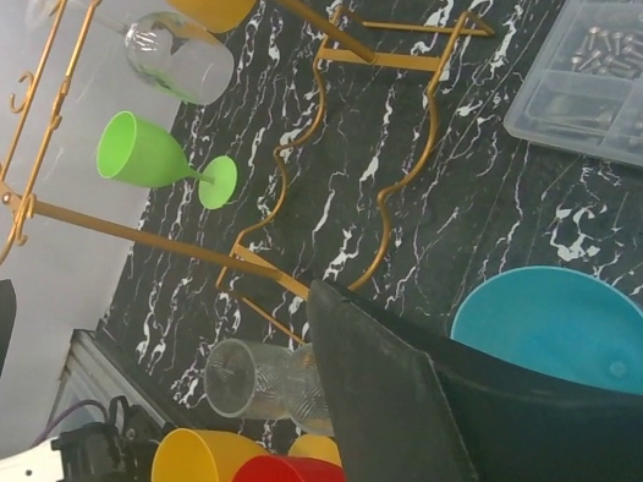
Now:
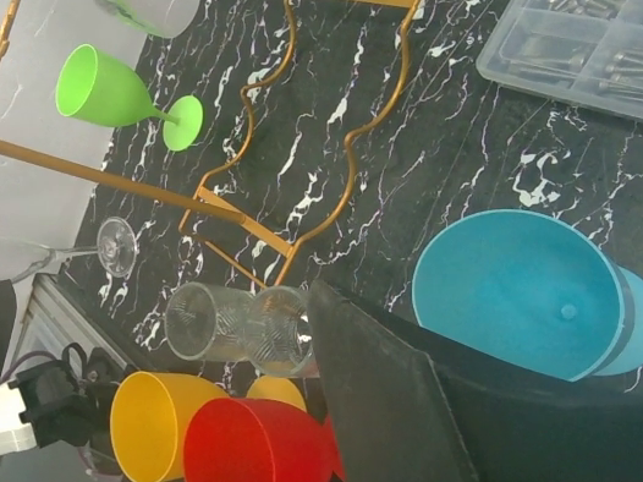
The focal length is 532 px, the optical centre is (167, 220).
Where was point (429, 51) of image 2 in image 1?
[457, 111]
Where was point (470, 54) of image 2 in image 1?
[497, 113]
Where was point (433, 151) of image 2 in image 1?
[466, 207]
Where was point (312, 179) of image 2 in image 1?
[346, 235]
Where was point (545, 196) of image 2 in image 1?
[584, 250]
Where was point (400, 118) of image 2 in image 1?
[431, 175]
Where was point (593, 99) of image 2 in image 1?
[624, 155]
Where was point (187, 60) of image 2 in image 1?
[221, 122]
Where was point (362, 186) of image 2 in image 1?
[397, 242]
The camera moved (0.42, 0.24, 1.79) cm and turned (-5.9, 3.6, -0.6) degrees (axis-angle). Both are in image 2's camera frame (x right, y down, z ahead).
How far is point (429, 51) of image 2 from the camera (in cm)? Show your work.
Match in image 1: (457, 111)
Lens distortion: small
Corrected for the turn = (457, 111) rotated by (5.9, -3.6, 0.6) degrees = (423, 60)
Shift in y = 60 − 51 = 9 px, too small to triangulate
Depth ≈ 46.2 cm
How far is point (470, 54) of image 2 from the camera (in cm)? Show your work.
Match in image 1: (497, 113)
Lens distortion: small
Corrected for the turn = (497, 113) rotated by (5.9, -3.6, 0.6) degrees = (461, 63)
Shift in x = 461 − 470 = -9 px, too small to triangulate
Depth ≈ 43.5 cm
